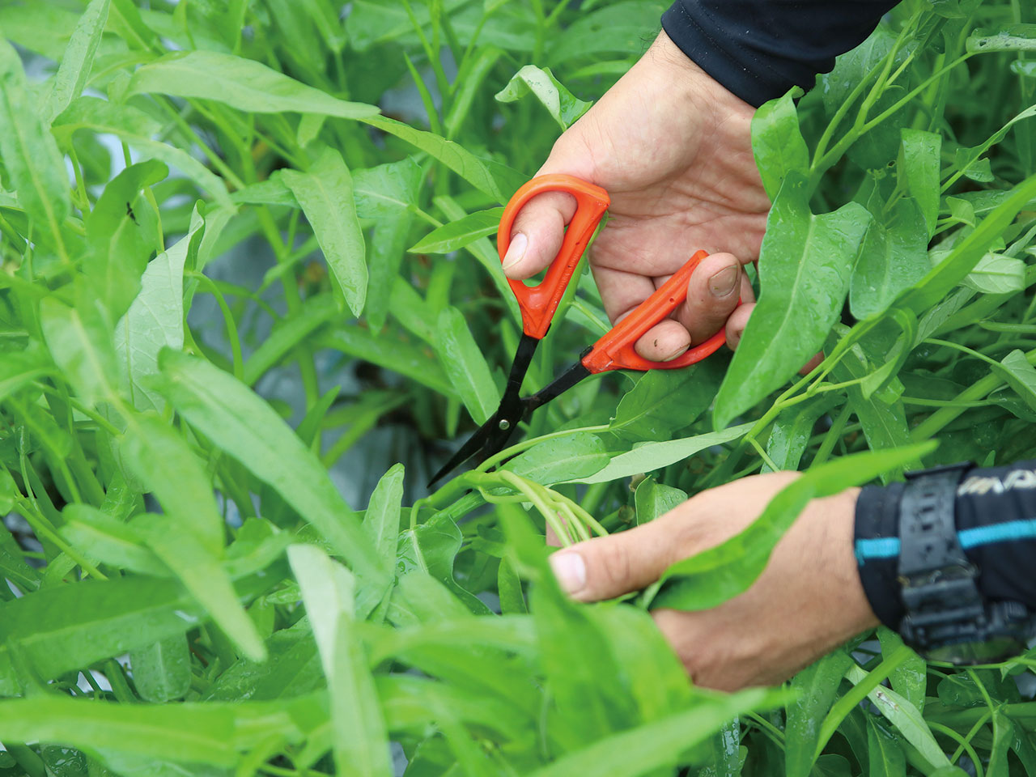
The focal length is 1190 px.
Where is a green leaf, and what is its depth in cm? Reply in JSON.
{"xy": [768, 531], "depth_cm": 37.8}
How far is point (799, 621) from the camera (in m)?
0.435
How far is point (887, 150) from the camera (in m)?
0.569
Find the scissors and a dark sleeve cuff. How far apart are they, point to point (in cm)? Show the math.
Scissors: pixel (546, 307), depth ≈ 56.1 cm
Dark sleeve cuff: pixel (880, 550), depth ≈ 42.4 cm
Gap in the image plane ≈ 15.0 cm
Depth gap = 56.1 - 42.4 = 13.7 cm
Total distance = sqrt(gap in the image plane^2 + depth gap^2) = sqrt(15.0^2 + 13.7^2) = 20.3 cm
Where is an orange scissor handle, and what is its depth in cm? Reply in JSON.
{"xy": [565, 259], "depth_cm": 55.5}
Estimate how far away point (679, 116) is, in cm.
58.0
